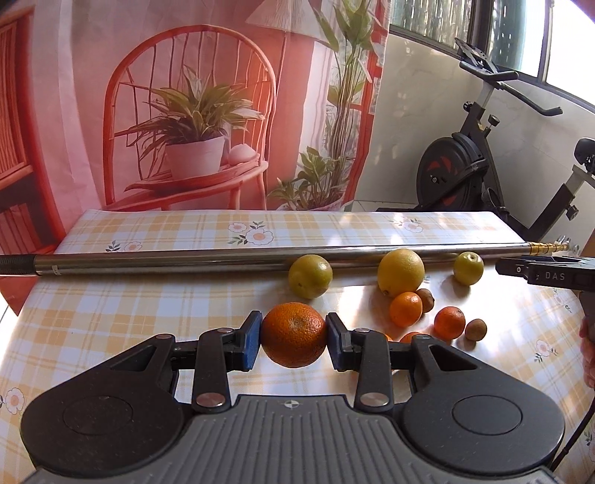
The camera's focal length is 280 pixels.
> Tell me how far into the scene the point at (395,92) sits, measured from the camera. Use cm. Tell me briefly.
The point at (395,92) lies at roughly 118.0 centimeters from the camera.
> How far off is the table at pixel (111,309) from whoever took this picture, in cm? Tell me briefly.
Relative to the camera, the table at pixel (111,309) sits at a depth of 25.1 centimeters.
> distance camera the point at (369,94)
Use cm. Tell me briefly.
In camera coordinates, the point at (369,94) has a depth of 83.4 centimeters.
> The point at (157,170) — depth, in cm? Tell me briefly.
Along the camera's viewing axis, the point at (157,170) is 50.1 centimeters out.
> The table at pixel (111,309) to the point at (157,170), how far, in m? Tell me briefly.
Straight-line distance, the table at pixel (111,309) to the point at (157,170): 0.347 meters.
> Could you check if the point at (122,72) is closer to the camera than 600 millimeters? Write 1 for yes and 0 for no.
1
